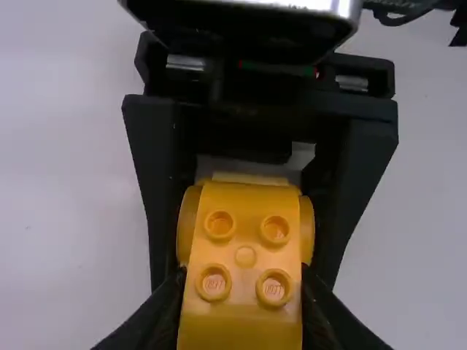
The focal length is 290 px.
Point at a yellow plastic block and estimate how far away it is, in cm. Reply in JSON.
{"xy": [245, 235], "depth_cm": 8.6}
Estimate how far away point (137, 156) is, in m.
0.099
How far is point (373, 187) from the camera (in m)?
0.098
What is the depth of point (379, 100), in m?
0.098
